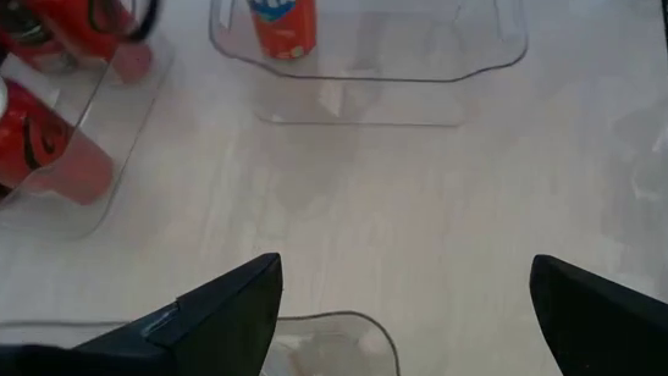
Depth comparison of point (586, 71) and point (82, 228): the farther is point (586, 71).
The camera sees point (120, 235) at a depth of 36.7 cm.
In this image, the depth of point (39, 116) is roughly 28.6 cm.
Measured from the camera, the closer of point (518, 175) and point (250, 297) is point (250, 297).
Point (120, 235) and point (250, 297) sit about 33.2 cm from each other.
